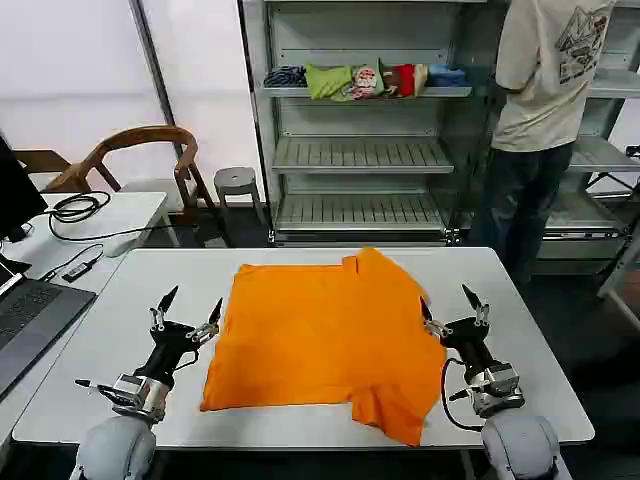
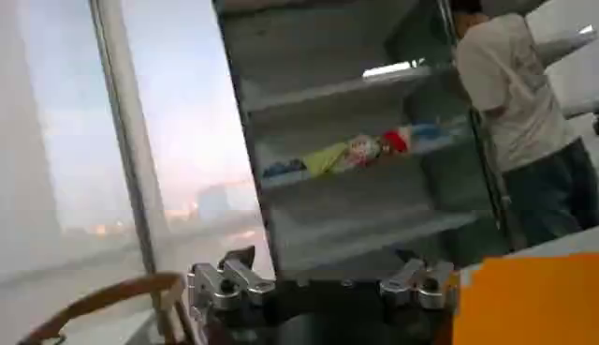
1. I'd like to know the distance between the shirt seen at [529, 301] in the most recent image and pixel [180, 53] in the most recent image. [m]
1.96
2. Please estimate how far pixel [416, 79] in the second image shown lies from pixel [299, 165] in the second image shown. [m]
0.68
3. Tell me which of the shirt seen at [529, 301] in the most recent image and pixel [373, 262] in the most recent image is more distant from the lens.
pixel [373, 262] in the most recent image
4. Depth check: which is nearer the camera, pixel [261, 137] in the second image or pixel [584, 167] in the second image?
pixel [584, 167] in the second image
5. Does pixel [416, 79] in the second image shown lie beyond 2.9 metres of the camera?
no
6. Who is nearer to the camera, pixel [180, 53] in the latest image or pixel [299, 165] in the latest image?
pixel [299, 165] in the latest image
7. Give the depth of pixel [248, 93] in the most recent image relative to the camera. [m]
1.69
